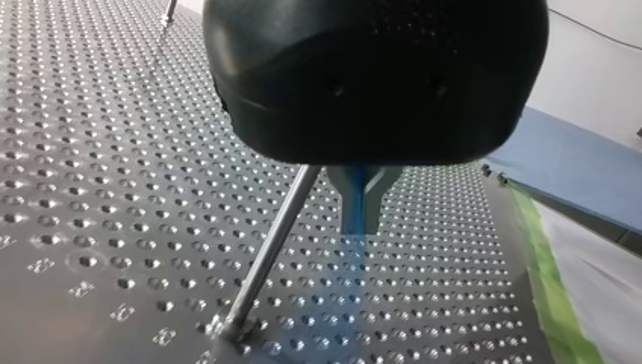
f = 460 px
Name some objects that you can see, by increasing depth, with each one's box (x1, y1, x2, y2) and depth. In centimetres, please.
- metal rod: [218, 165, 321, 338], 17.7 cm
- green tape: [510, 184, 603, 364], 37.8 cm

